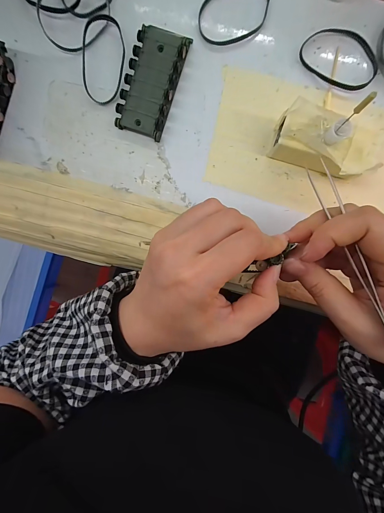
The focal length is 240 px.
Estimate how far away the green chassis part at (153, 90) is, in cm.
22.1
